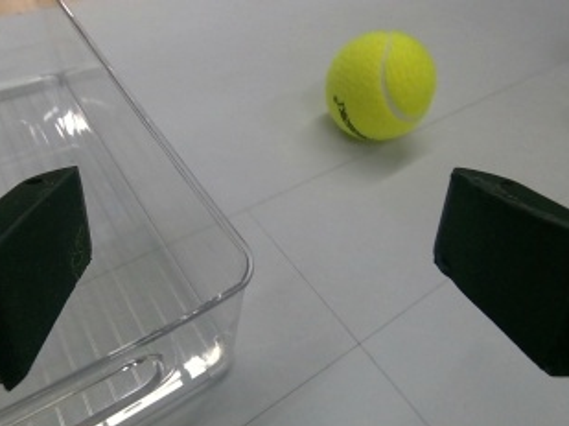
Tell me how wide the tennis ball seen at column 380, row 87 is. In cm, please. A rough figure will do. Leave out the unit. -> 6
